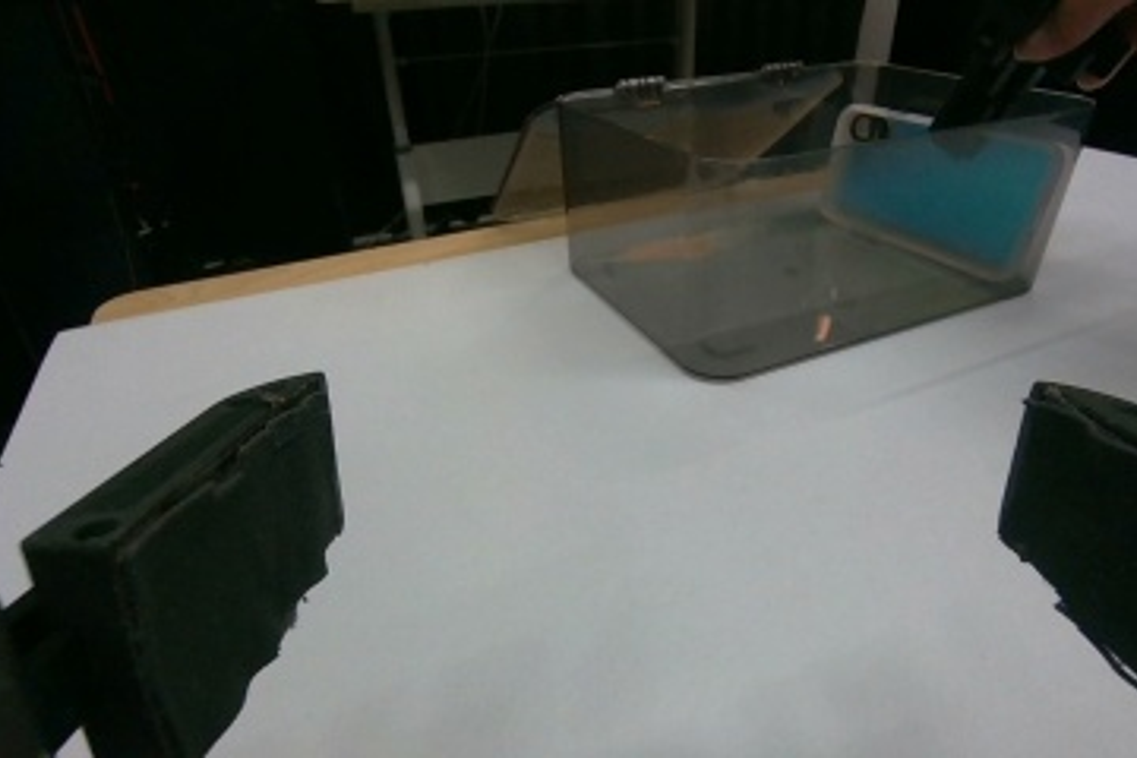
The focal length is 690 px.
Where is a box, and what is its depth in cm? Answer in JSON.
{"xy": [791, 225], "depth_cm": 27.7}
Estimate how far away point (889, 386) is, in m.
0.302
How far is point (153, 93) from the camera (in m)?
1.543
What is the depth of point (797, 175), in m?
0.266
